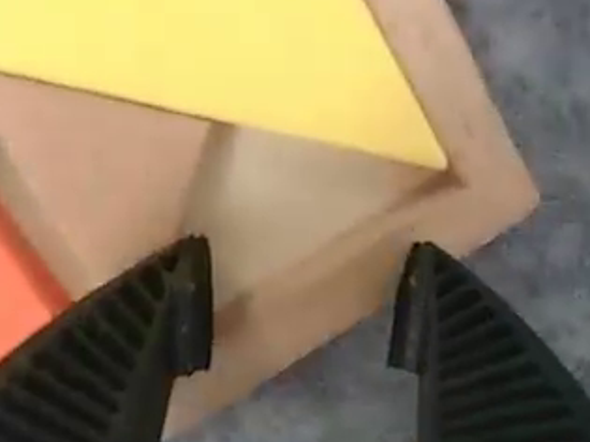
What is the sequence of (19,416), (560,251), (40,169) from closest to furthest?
(19,416) → (40,169) → (560,251)

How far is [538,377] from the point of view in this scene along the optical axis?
0.100m

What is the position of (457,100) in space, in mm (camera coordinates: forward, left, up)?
(122, -24, 18)

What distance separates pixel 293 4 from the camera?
0.112 meters

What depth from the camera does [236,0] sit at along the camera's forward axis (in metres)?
0.110

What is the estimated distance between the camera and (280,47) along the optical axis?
114mm

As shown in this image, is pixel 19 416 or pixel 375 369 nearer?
pixel 19 416

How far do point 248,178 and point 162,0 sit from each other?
0.030 metres

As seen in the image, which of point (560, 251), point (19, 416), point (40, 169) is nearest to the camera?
point (19, 416)

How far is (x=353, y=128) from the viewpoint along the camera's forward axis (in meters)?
0.121

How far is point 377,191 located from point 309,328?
0.023m

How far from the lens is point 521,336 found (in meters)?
0.104

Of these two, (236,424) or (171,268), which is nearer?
(171,268)

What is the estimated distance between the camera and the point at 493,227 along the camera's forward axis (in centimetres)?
13.0

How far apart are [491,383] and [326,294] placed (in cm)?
3.7

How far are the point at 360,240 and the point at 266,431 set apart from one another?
35 mm

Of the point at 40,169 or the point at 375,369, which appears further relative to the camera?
the point at 375,369

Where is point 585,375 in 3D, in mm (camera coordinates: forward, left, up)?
(145, -48, -25)

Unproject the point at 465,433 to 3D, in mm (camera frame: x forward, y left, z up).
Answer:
(92, -18, -22)

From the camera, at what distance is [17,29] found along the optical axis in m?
0.105

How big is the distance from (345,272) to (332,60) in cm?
3.3

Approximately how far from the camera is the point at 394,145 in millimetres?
123
